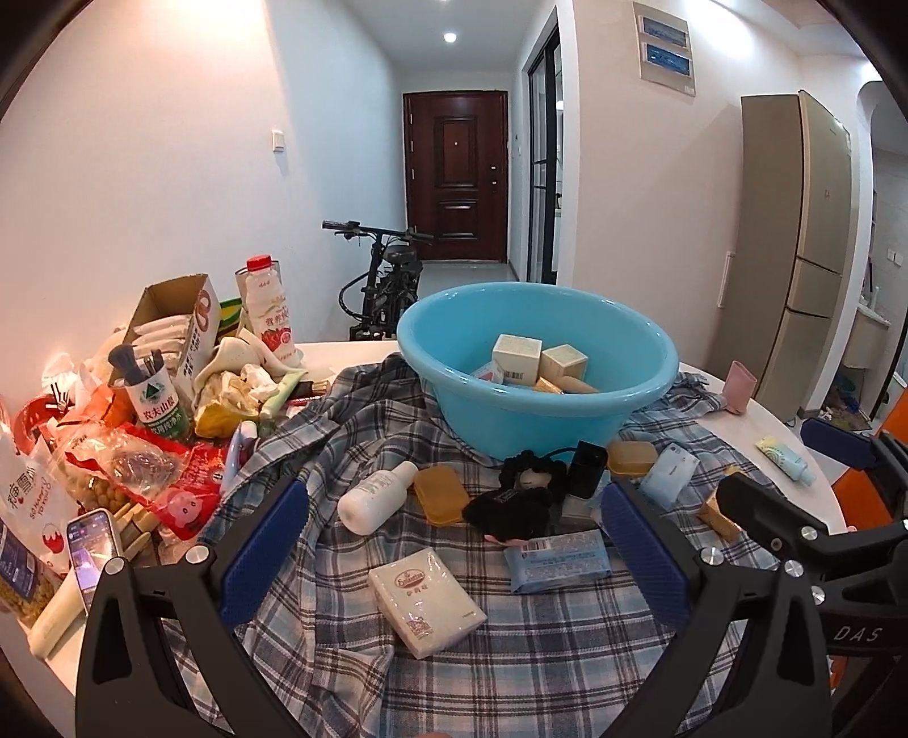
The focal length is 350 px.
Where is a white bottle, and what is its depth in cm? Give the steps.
Pixel: (374, 499)
Opposite edges: (364, 478), (395, 513)
Apparent size = √((395 - 364)² + (513 - 478)²) = 47 px
Actual size ≈ 3.9 cm
Distance = focal length · actual size / apparent size = 350 · 3.9 / 47 = 29.0 cm
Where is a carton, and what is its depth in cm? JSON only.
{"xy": [176, 325], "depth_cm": 38.9}
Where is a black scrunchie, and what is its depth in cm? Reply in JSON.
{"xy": [510, 511], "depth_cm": 24.8}
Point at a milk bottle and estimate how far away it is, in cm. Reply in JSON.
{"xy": [267, 318], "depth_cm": 46.2}
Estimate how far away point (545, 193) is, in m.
2.279
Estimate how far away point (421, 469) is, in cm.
33.9
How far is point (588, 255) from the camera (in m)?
1.463
